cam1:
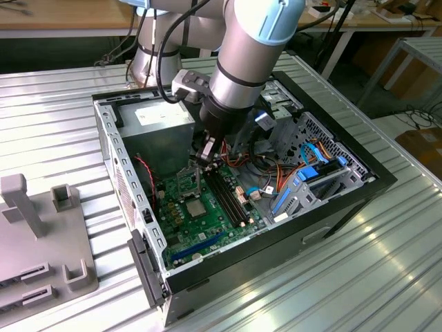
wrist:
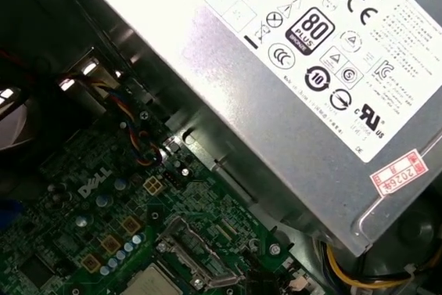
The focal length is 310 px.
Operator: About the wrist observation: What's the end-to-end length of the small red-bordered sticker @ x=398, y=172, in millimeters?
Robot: Roughly 15mm at its longest.
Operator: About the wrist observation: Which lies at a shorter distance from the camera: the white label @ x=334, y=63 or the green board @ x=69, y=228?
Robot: It looks like the white label is nearer.
